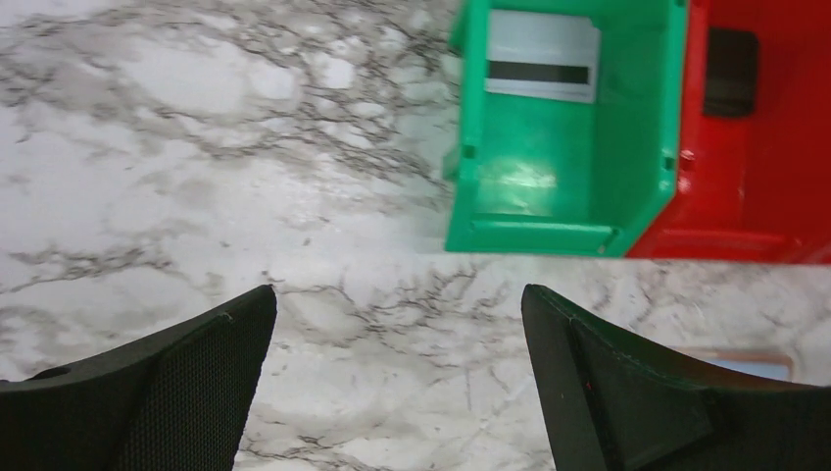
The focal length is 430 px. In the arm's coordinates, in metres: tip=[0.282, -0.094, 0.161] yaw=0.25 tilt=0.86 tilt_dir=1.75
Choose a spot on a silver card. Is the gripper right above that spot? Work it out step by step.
Silver card: at (541, 59)
Going straight down, the gripper lands at: (389, 262)
Offset right in the picture ≈ 0.107 m
Offset up in the picture ≈ 0.143 m
Picture right, in the arm's axes = (cos(yaw), sin(yaw)) = (cos(0.25), sin(0.25)) = (0.969, 0.247)
Picture up, in the arm's axes = (-sin(yaw), cos(yaw)) = (-0.247, 0.969)
Move = offset right * picture right + offset up * picture up = 0.107 * (0.969, 0.247) + 0.143 * (-0.247, 0.969) = (0.068, 0.165) m
New position = tip + move = (0.282, -0.094) + (0.068, 0.165) = (0.350, 0.071) m
Distance to move = sqrt(0.068^2 + 0.165^2) = 0.178 m
Lined up (within 0.02 m)? 0.178 >= 0.02, so no
